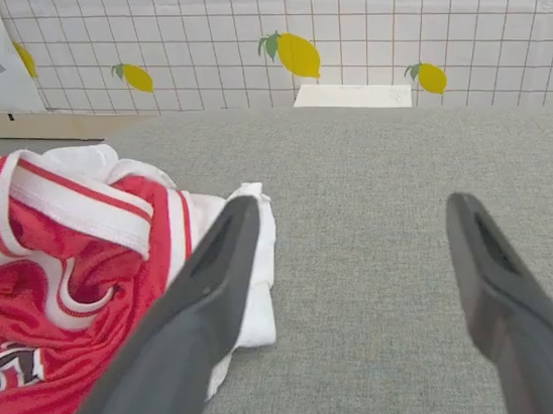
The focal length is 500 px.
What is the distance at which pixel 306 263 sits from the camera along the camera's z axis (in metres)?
0.294

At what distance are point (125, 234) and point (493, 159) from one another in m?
0.264

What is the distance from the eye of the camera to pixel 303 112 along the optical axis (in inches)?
18.22

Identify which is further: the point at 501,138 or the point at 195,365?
the point at 501,138

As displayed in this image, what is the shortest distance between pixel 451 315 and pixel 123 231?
0.539 feet

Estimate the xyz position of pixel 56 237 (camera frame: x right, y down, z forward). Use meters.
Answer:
(-0.092, 0.012, 0.217)

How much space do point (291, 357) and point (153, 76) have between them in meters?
0.895

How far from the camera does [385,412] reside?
21.8cm

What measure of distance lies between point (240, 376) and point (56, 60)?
0.994 meters

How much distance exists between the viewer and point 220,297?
0.084m

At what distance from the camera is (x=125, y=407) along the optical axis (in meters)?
0.066

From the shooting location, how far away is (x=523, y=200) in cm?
30.7

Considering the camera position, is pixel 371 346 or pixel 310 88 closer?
pixel 371 346

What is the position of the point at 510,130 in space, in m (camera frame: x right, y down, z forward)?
(0.193, -0.064, 0.387)

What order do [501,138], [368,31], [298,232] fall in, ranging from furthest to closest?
[368,31]
[501,138]
[298,232]

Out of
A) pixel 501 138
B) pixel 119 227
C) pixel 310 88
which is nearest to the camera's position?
pixel 119 227

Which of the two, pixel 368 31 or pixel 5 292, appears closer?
pixel 5 292

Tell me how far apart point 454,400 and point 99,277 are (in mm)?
169

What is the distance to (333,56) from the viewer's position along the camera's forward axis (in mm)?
929

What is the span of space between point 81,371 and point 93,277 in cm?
4.0

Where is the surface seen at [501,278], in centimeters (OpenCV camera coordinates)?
(3.9, 1.2, 8.3)

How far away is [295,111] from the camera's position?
0.465 metres

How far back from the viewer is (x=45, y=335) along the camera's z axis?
224mm
